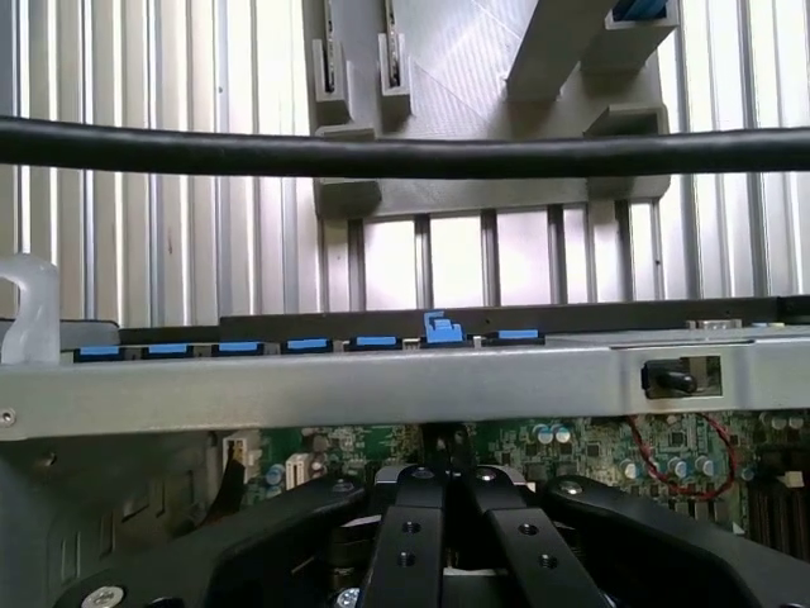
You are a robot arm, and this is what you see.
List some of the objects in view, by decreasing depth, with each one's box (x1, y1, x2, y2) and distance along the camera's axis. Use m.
- green circuit board: [246, 412, 810, 529], 0.267 m
- red wire: [628, 413, 737, 500], 0.264 m
- blue plastic clip: [424, 312, 464, 345], 0.153 m
- white plastic hook: [0, 253, 61, 365], 0.149 m
- blue plastic clip: [148, 343, 189, 355], 0.144 m
- blue plastic clip: [287, 338, 329, 351], 0.143 m
- blue plastic clip: [78, 346, 120, 357], 0.141 m
- blue plastic clip: [356, 336, 397, 347], 0.140 m
- metal server chassis: [0, 326, 810, 441], 0.120 m

